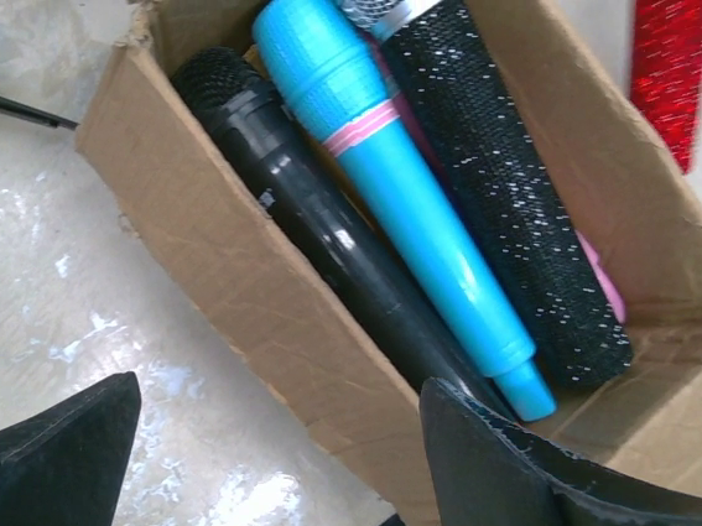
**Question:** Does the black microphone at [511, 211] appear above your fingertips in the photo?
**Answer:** Yes.

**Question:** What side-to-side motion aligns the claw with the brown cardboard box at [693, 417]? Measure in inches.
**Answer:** Should be 6.7in right.

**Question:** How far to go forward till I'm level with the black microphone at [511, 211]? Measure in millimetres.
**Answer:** About 103mm, forward only.

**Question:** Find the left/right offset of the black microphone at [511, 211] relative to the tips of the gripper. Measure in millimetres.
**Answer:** It comes to 97mm right.

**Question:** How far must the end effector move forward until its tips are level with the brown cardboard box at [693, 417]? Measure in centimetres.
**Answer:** Roughly 3.1cm.

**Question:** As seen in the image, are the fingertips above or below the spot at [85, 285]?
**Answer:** In the image, the fingertips are below the spot at [85, 285].

